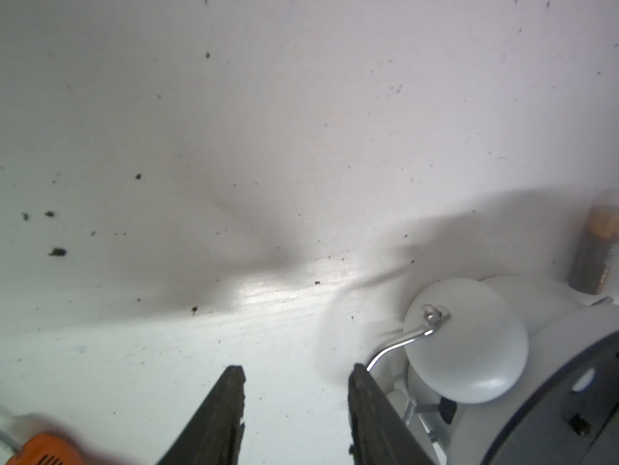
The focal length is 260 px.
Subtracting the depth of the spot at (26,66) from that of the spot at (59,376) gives 0.03 m.
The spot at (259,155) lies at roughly 0.09 m from the camera.
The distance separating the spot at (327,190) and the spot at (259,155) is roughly 0.03 m.
